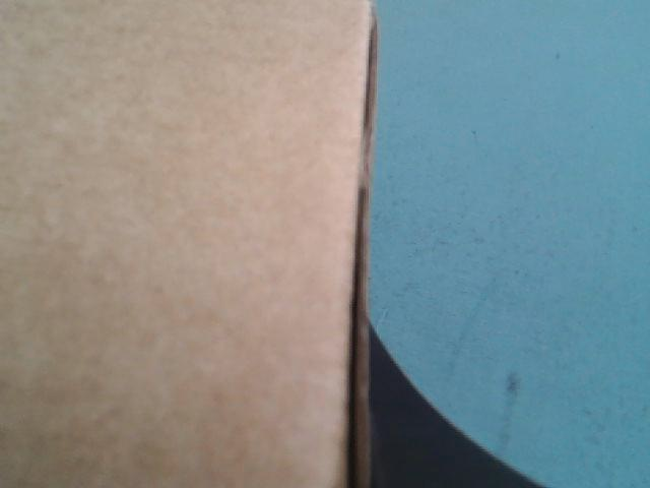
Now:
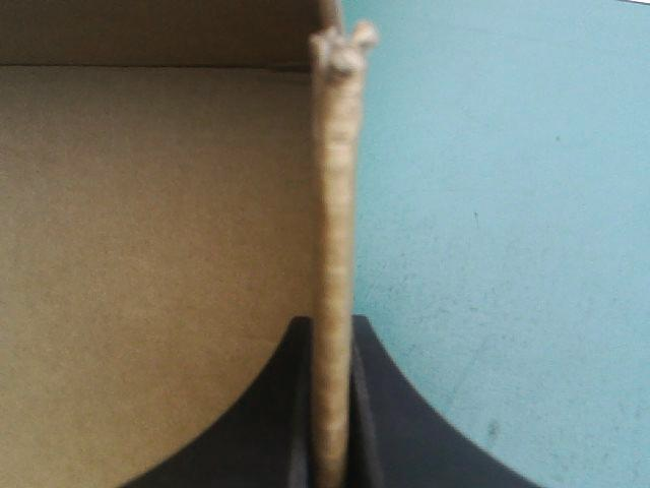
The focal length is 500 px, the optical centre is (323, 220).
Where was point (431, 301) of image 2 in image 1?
[427, 231]
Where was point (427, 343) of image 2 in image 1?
[425, 280]
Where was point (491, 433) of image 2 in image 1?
[510, 388]
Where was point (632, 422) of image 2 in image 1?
out of view
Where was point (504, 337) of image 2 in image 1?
[517, 272]
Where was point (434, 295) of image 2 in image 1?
[430, 224]
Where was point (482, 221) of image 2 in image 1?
[482, 140]
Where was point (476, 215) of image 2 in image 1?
[475, 133]
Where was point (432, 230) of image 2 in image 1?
[424, 149]
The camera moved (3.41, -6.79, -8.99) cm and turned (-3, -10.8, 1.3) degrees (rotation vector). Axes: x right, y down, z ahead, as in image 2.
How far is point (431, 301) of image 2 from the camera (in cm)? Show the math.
Same point in image 1: (427, 231)
Lens distortion: small
Without the rotation = (427, 231) rotated by (3, 10.8, -1.3) degrees = (531, 201)
Shift in x = 531 - 431 = 100 px
Pixels from centre = 531 - 323 = 208 px
Depth = (focal length · move right - pixels from centre · move ahead) / shift = (500 · 3.41 - 208 · (-8.99)) / 100 = (1705 - (-1869.92)) / 100 = 3574.92 / 100 = 35.7 cm
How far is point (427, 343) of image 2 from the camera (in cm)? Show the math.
Same point in image 1: (425, 280)
Lens distortion: small
Without the rotation = (425, 280) rotated by (3, 10.8, -1.3) degrees = (529, 253)
Shift in x = 529 - 427 = 102 px
Pixels from centre = 529 - 323 = 206 px
Depth = (focal length · move right - pixels from centre · move ahead) / shift = (500 · 3.41 - 206 · (-8.99)) / 102 = (1705 - (-1851.94)) / 102 = 3556.94 / 102 = 34.9 cm
